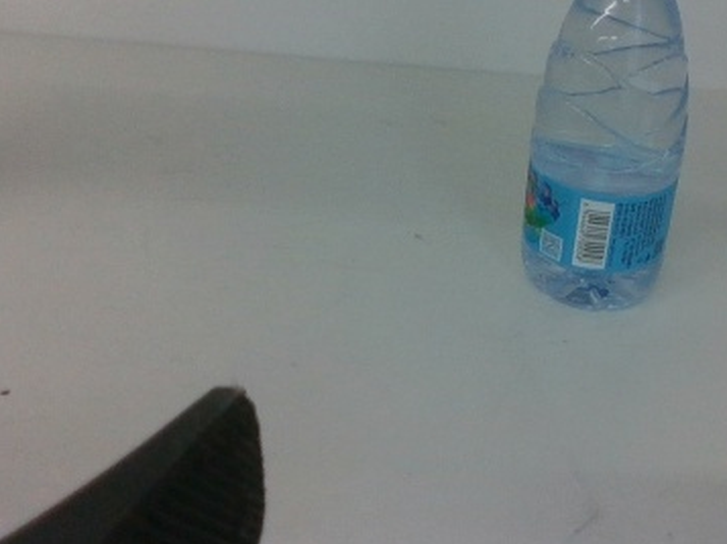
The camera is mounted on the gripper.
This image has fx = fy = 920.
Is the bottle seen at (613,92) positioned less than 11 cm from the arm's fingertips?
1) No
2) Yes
1) No
